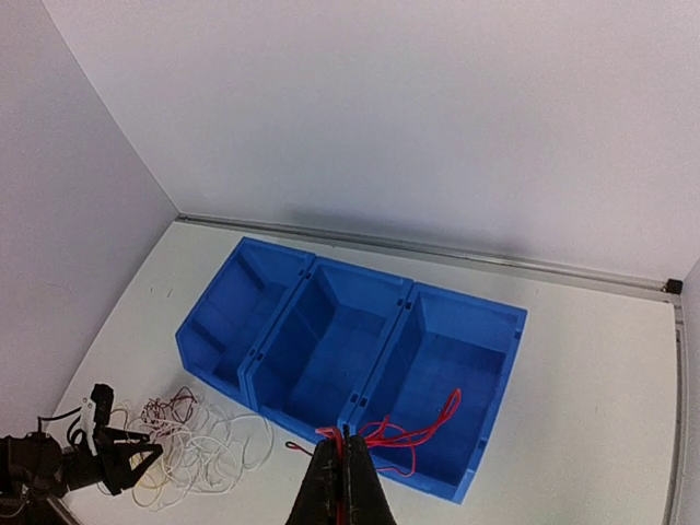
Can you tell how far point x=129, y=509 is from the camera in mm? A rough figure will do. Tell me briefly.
It's roughly 472 mm from the lens.
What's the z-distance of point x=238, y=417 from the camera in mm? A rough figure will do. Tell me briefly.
The camera is 546 mm from point x=238, y=417.
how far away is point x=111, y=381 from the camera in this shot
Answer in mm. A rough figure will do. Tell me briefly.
I'd say 647 mm.
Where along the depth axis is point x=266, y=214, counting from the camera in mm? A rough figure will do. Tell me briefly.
Its depth is about 804 mm.
